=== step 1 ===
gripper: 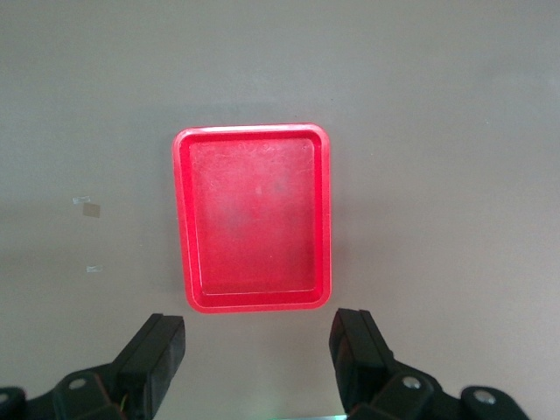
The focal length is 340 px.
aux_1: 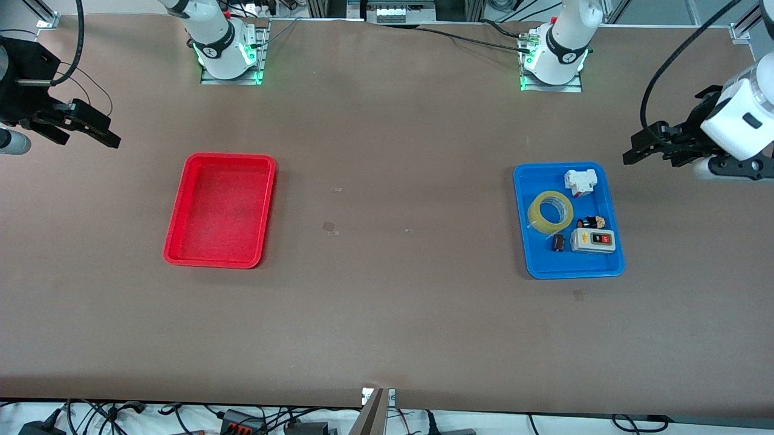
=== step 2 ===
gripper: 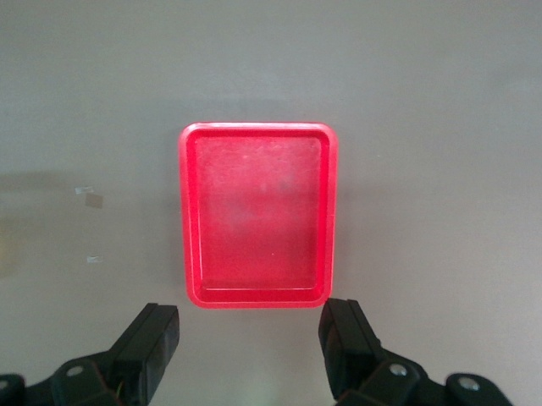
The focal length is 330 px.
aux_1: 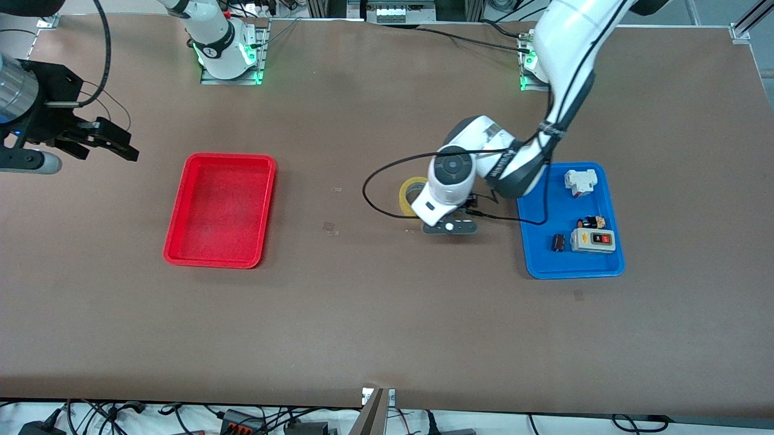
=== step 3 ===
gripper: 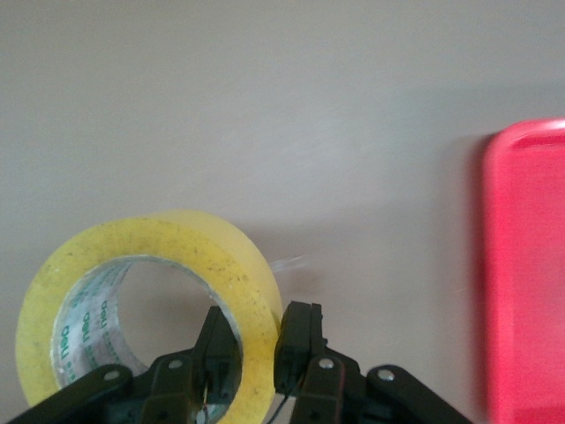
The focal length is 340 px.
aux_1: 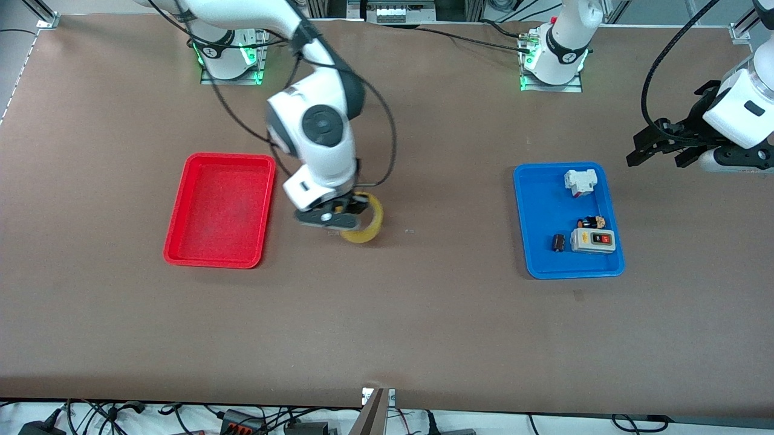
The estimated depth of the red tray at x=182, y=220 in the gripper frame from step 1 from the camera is 59.0 cm.
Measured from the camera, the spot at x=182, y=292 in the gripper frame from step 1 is 64.5 cm away.
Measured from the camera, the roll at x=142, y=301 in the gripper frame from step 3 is 32.4 cm away.
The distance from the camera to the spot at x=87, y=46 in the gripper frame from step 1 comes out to 56.3 cm.
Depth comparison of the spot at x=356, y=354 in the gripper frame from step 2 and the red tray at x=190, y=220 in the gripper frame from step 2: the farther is the red tray at x=190, y=220 in the gripper frame from step 2.
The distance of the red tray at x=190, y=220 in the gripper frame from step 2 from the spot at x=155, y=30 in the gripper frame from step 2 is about 32.1 cm.
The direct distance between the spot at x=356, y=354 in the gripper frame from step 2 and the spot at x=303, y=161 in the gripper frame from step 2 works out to 42.2 cm.
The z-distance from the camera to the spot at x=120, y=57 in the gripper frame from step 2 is 54.1 cm.
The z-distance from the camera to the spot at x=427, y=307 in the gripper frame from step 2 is 64.0 cm.
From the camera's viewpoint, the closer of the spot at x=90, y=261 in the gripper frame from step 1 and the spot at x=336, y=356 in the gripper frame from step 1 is the spot at x=336, y=356 in the gripper frame from step 1.
